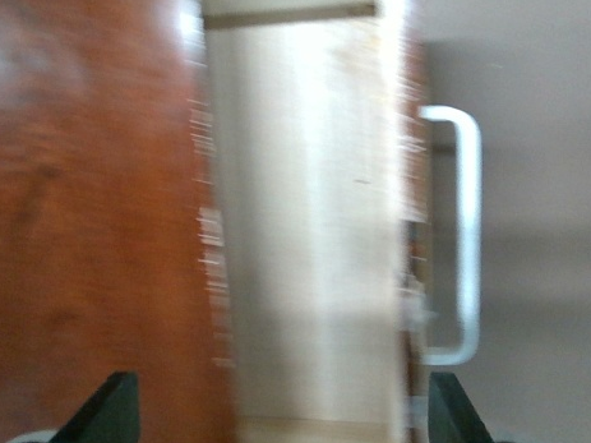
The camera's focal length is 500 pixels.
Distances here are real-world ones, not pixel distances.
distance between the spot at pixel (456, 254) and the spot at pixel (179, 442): 28.2 centimeters
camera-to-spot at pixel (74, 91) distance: 27.8 centimeters
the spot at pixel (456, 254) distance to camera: 45.4 centimeters
